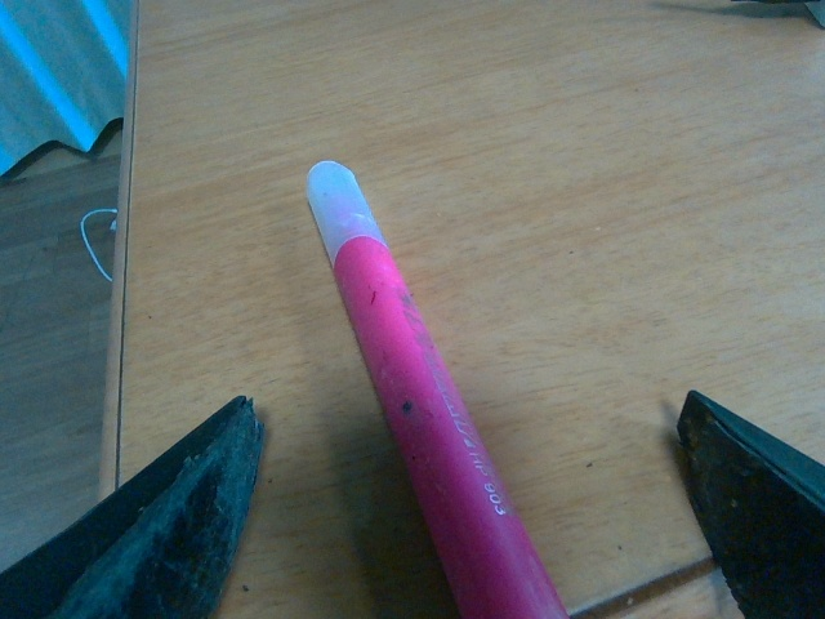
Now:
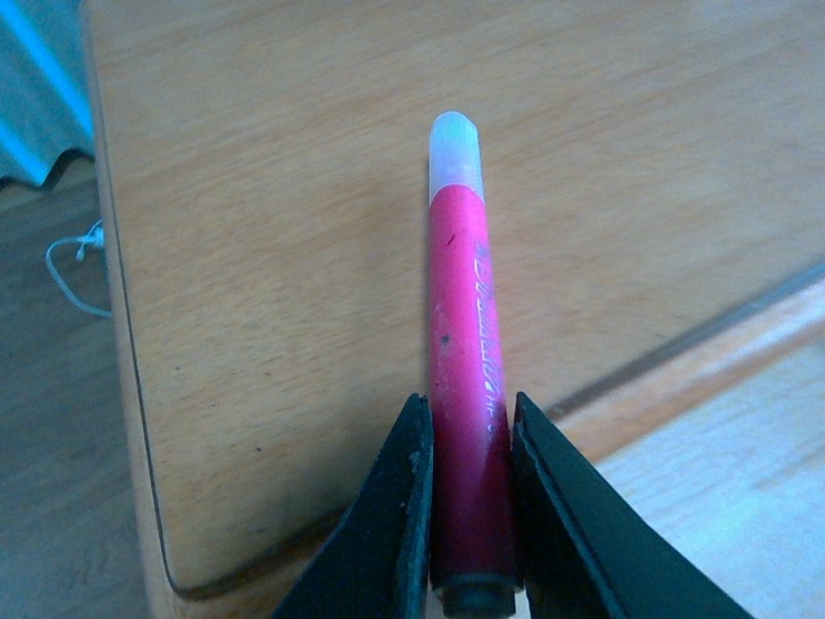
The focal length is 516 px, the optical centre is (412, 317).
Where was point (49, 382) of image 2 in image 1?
[68, 350]
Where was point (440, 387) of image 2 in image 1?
on the gripper
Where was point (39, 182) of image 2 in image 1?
[86, 148]
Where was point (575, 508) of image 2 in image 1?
on the gripper
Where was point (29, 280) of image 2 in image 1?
[62, 245]
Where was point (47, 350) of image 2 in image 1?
[70, 317]
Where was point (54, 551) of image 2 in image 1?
[50, 524]
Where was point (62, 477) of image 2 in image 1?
[67, 450]
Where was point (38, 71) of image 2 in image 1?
[96, 38]
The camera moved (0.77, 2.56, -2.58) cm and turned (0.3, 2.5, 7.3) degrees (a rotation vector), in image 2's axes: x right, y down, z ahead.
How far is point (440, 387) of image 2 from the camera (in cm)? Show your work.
Match in image 1: it moves with the camera, so can't triangulate
Depth ≈ 10.1 cm
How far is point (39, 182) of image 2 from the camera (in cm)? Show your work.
Match in image 1: (86, 148)
Lens distortion: small
With the camera's turn undone = (86, 148) rotated by (-0.3, -2.5, -7.3) degrees = (35, 191)
Disparity in y = 191 − 182 = 9 px, too small to triangulate
Depth ≈ 112.5 cm
